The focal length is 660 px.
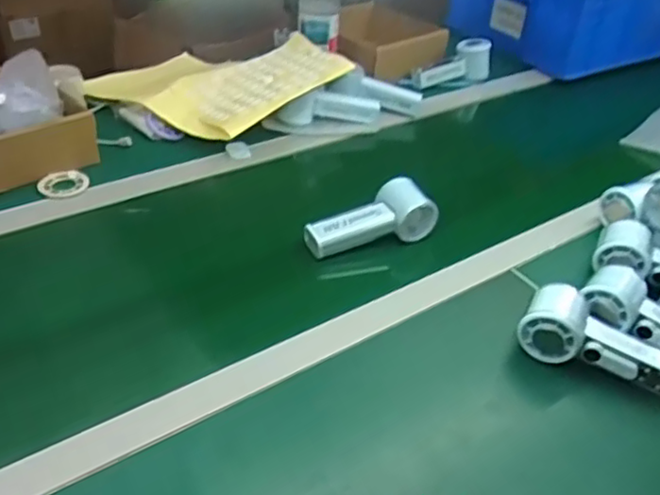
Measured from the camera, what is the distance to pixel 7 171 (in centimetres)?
81.5

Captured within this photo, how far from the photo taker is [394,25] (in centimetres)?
126.7

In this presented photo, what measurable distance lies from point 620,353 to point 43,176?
696 millimetres

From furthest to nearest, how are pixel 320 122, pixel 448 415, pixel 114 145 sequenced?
pixel 320 122 > pixel 114 145 > pixel 448 415

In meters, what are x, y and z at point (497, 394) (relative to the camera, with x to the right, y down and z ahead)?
(0.157, 0.138, 0.620)

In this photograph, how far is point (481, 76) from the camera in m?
1.241

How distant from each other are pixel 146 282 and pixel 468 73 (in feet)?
2.463

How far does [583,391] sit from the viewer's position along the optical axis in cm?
63.6

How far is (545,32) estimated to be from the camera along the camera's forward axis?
1266 millimetres

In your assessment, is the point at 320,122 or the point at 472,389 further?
the point at 320,122

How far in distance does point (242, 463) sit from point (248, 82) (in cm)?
63.7

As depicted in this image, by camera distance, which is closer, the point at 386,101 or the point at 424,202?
the point at 424,202

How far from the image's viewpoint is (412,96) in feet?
3.543

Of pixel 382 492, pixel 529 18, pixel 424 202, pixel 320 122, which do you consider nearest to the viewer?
pixel 382 492

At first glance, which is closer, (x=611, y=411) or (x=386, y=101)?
(x=611, y=411)

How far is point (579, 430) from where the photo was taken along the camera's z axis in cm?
65.3

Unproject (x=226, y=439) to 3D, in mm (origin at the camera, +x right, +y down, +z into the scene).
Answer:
(-81, 151, 518)

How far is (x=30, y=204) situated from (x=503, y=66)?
991 mm

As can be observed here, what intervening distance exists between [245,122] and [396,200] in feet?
0.823

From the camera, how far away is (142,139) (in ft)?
3.144

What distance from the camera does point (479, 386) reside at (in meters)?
0.610

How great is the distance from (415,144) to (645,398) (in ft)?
2.011

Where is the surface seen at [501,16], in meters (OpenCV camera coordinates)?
(0.350, -0.471, 1.347)
